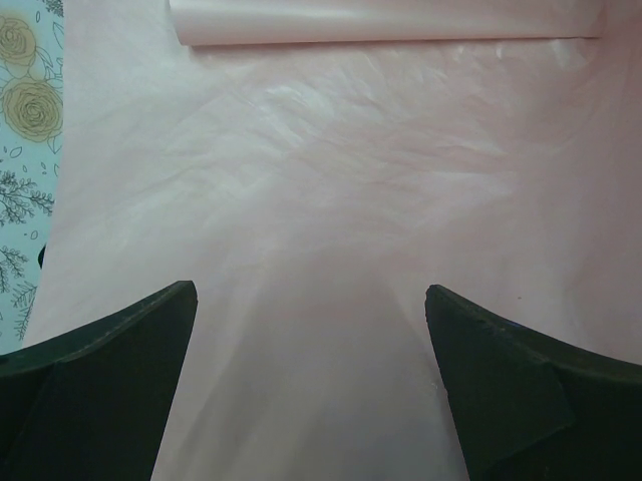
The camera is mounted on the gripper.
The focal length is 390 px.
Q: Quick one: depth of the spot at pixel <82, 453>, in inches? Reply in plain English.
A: The depth of the spot at pixel <82, 453> is 3.1in.
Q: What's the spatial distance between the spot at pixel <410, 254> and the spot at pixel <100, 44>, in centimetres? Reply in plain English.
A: The vector from the spot at pixel <410, 254> to the spot at pixel <100, 44> has a length of 24.7cm.
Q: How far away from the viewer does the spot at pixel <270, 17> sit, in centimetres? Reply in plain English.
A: From the lens, the spot at pixel <270, 17> is about 23.7cm away.
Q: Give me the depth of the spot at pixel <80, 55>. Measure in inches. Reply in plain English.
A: From where the picture was taken, the spot at pixel <80, 55> is about 9.6in away.
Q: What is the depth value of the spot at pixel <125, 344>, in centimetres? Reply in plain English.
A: In this image, the depth of the spot at pixel <125, 344> is roughly 9.5cm.
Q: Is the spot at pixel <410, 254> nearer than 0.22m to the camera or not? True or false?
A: false
